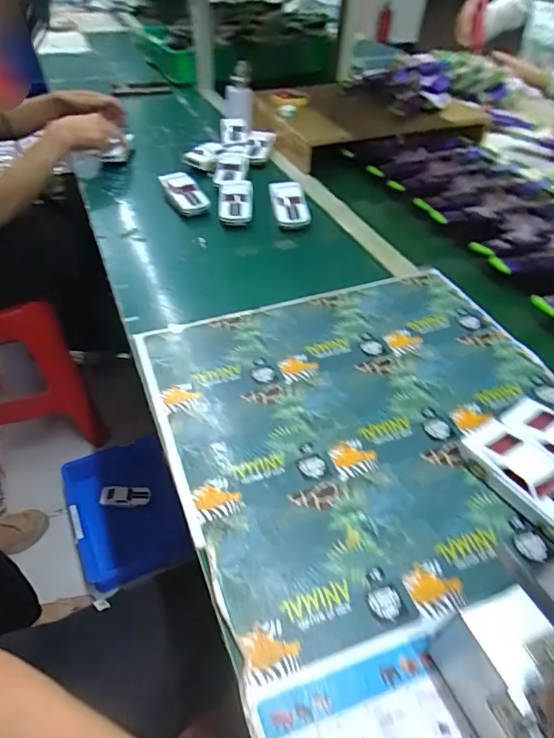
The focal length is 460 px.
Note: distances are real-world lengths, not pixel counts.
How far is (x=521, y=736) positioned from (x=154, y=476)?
3.679 feet

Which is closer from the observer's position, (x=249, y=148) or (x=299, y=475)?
(x=299, y=475)

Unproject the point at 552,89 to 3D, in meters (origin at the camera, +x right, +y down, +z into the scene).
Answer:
(0.758, -0.767, 1.419)

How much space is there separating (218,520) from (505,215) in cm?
70.8

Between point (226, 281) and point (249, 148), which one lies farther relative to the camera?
point (249, 148)

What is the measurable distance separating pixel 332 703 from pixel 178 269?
65.6 centimetres

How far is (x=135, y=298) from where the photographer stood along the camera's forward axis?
0.675m

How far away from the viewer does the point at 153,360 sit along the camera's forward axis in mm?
573

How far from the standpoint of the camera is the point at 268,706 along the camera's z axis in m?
0.303

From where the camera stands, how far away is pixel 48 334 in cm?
114.2

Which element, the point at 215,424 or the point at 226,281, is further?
the point at 226,281

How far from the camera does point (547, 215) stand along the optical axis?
811mm

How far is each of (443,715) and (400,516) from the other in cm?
15.4

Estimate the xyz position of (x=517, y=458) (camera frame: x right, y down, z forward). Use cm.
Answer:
(21.9, 8.4, 42.8)

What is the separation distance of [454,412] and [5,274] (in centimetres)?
136.9

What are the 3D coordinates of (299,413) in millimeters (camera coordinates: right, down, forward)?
(24, 51, 509)

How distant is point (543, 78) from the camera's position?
139.3cm

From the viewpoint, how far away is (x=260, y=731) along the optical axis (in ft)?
0.956

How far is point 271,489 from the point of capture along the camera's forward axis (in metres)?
0.438

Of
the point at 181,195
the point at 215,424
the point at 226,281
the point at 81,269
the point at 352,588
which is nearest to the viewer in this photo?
the point at 352,588

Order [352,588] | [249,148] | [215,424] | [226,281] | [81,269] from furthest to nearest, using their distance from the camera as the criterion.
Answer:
[81,269] → [249,148] → [226,281] → [215,424] → [352,588]

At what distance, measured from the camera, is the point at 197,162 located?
1.004 m

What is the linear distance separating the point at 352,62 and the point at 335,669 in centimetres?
188.2
